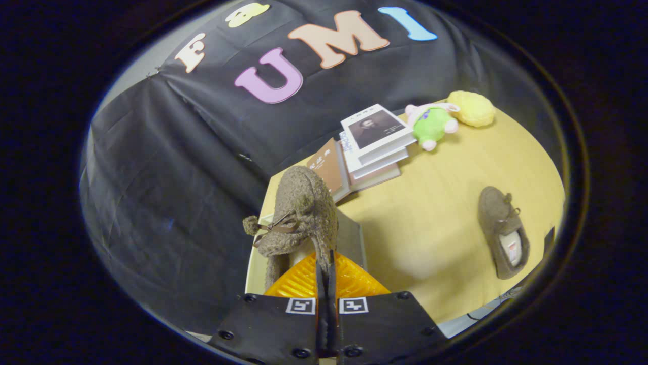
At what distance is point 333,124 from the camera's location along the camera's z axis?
2.643 ft

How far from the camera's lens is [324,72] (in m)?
0.588

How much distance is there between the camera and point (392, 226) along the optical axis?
1.149 ft

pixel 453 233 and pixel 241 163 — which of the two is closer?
pixel 453 233

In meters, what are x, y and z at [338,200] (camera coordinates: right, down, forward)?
(0.039, 0.055, 0.444)

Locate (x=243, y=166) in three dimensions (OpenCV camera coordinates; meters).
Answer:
(-0.482, -0.109, 0.909)

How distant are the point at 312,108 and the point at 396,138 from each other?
532mm

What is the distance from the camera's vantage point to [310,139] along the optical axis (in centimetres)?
88.0

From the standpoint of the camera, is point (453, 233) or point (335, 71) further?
point (335, 71)

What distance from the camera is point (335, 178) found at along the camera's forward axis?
0.451m

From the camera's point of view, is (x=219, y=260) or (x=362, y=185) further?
(x=219, y=260)

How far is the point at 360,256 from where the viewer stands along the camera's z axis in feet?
1.064

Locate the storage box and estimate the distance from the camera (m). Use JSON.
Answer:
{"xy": [354, 239], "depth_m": 0.332}

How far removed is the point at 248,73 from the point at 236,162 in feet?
1.903

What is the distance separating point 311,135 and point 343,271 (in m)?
0.850

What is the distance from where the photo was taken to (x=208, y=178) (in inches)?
28.13

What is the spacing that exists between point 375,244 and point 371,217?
3.19 inches

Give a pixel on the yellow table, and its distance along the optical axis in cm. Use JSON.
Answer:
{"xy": [430, 229], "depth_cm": 29.2}

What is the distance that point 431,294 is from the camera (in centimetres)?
19.6

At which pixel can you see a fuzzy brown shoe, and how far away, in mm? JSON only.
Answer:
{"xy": [303, 212], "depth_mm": 137}

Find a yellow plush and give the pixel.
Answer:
(473, 108)
